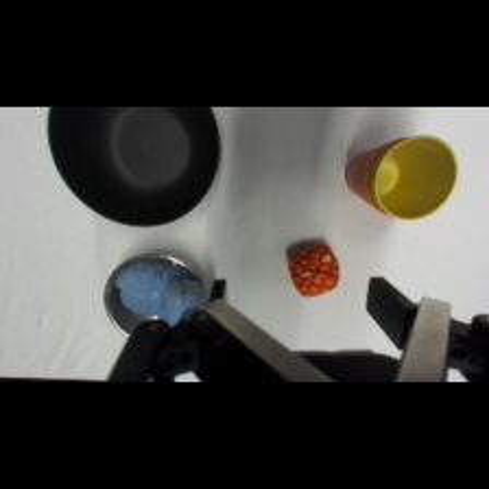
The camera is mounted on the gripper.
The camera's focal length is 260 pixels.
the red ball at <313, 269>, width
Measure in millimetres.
63 millimetres

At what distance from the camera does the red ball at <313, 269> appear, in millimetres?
324 millimetres

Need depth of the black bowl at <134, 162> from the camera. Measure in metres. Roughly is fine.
0.33 metres

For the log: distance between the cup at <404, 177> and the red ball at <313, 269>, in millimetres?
153 millimetres

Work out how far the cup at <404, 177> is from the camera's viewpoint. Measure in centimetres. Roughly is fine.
31 centimetres

